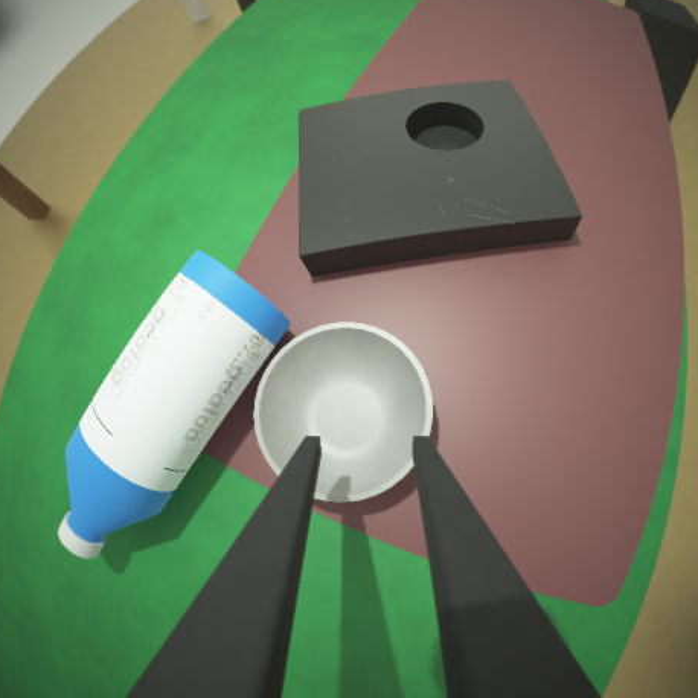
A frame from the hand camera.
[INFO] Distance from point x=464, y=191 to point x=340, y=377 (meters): 0.130 m
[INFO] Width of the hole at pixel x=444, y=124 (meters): 0.054 m
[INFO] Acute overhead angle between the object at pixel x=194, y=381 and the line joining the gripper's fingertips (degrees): 55 deg
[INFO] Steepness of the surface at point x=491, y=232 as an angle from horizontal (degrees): 88 deg
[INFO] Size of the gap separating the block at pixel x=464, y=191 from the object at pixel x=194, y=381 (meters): 0.035 m
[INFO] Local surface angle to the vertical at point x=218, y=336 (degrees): 45 deg
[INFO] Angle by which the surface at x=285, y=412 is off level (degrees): 49 deg
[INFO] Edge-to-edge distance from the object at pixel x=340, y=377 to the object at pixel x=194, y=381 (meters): 0.005 m
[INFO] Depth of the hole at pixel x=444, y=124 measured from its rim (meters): 0.024 m
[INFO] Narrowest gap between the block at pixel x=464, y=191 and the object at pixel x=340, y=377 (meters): 0.045 m
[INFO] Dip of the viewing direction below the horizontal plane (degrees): 69 deg
